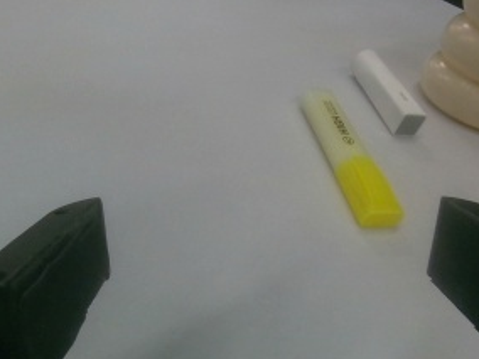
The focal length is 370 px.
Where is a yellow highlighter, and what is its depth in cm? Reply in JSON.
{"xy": [363, 182], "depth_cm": 19.6}
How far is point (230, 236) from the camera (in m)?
0.173
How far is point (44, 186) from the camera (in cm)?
17.5
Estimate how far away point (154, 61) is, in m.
0.277
